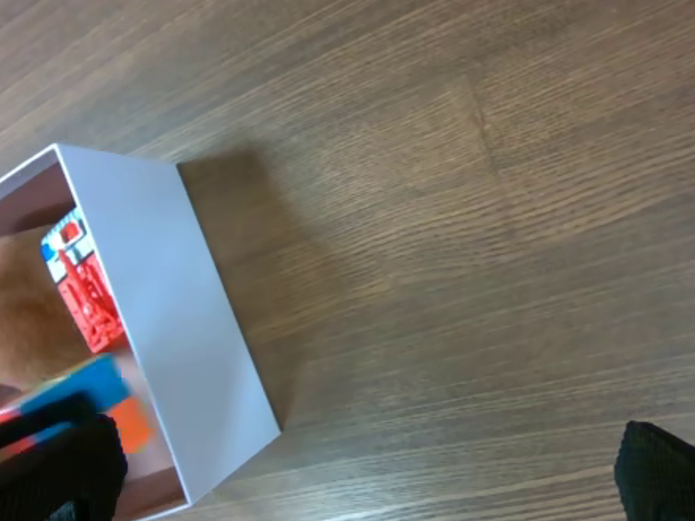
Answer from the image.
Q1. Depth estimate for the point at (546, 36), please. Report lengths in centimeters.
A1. Its depth is about 26 cm.

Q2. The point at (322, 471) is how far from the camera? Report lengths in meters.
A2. Close to 0.32 m.

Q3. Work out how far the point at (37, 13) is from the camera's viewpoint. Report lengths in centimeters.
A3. I'd say 38 cm.

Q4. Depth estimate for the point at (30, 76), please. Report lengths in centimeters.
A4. 39 cm, roughly.

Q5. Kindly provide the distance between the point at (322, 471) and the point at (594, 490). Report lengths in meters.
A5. About 0.16 m.

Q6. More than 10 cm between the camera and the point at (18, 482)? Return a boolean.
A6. false

